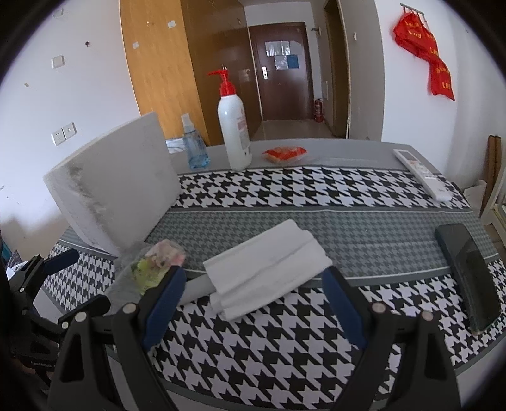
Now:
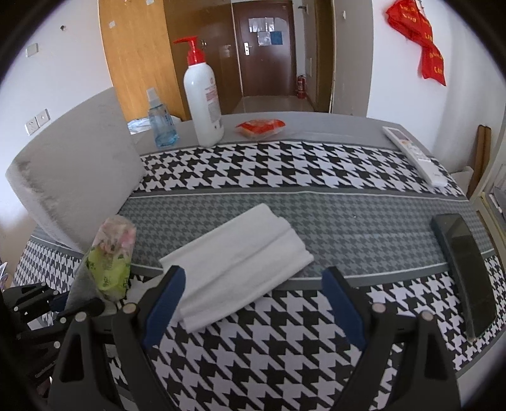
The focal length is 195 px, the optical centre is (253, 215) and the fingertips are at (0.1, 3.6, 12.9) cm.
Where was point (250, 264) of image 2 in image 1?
[279, 266]
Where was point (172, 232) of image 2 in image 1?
[211, 242]
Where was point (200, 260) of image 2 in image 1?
[237, 263]
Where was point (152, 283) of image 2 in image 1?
[193, 283]
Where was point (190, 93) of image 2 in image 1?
[223, 122]
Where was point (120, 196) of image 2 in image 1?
[160, 209]
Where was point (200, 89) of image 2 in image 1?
[233, 119]
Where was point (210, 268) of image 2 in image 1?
[245, 270]
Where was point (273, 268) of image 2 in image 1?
[298, 270]
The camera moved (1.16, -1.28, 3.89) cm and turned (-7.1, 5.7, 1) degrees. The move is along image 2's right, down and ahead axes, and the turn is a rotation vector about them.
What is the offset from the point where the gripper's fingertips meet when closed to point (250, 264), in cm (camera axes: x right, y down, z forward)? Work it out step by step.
In image 1: (279, 266)
Lens distortion: small
Corrected for the turn = (279, 266) rotated by (7.1, -5.7, -1) degrees = (260, 240)
Disparity in y = 240 - 264 = -24 px
Pixels from centre = 240 - 215 = 25 px
Depth = (focal length * move down - pixels from centre * move ahead) / disparity = (195 * (-1.28) - 25 * 3.89) / (-24) = (-249.6 - 97.25) / (-24) = -346.85 / (-24) = 14.5 cm
Right of the camera = (x - centre x) * depth / focal length = (250 - 253) * 14.5 / 195 = -0.2 cm
Down from the camera = (y - centre y) * depth / focal length = (264 - 215) * 14.5 / 195 = 3.6 cm
From the fingertips = (right, down, depth) - fingertips = (-0.2, 3.6, 14.5) - (0.1, 3.6, 12.9) = (-0.3, 0.0, 1.6) cm
Between the fingers? no
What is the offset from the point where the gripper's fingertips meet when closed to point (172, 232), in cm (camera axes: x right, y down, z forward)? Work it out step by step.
In image 1: (211, 242)
Lens distortion: too large to triangulate
Depth ~ 19.6 cm
Right of the camera ~ -8.7 cm
Down from the camera ~ 1.8 cm
From the fingertips = (right, down, depth) - fingertips = (-8.7, 1.8, 19.6) - (0.1, 3.6, 12.9) = (-8.8, -1.8, 6.7) cm
Between the fingers? no
